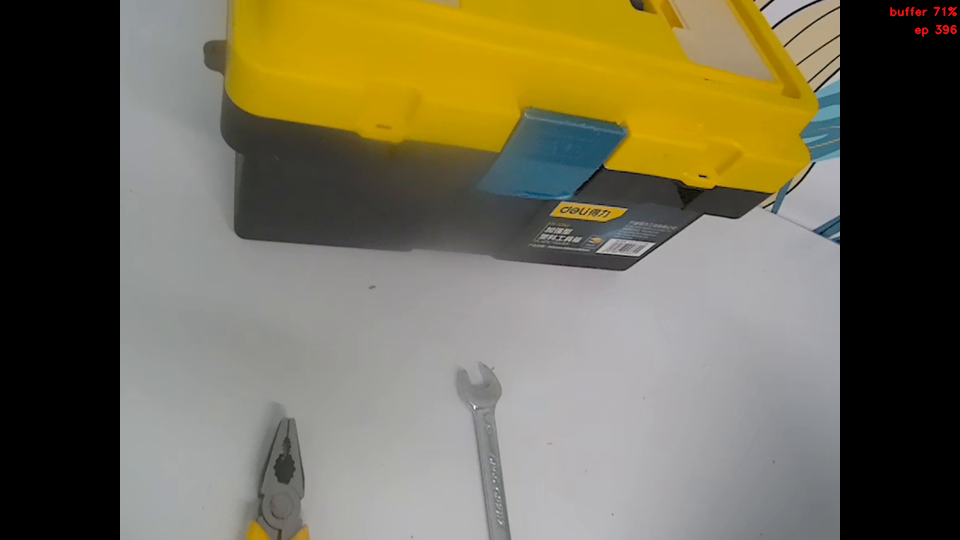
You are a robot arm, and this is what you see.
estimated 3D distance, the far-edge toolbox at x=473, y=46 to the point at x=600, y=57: 3.0 inches
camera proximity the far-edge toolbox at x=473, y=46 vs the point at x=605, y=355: The far-edge toolbox at x=473, y=46
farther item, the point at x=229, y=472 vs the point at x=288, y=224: The point at x=288, y=224
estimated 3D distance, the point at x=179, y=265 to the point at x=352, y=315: 4.6 inches
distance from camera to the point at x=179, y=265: 12.6 inches
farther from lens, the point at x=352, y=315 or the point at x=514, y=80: The point at x=352, y=315
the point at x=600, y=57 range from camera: 11.9 inches
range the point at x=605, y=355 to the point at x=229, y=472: 11.4 inches
